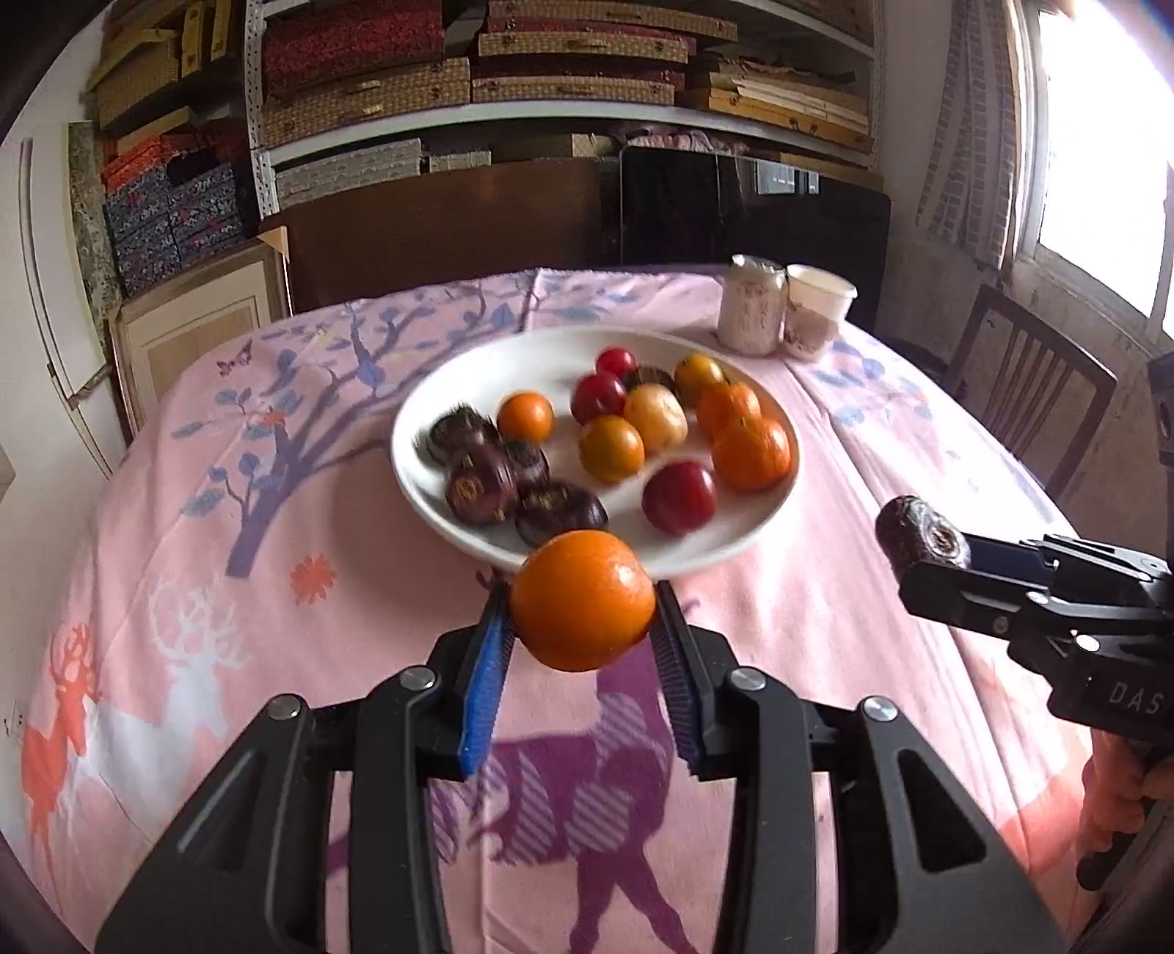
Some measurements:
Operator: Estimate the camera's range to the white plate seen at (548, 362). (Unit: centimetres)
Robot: 36 centimetres
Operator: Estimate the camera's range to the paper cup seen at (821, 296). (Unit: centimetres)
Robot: 35 centimetres
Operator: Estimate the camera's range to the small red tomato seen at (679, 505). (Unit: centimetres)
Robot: 22 centimetres
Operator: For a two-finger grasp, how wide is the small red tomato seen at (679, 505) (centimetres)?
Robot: 4 centimetres
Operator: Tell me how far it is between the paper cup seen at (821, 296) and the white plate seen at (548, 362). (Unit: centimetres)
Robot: 26 centimetres
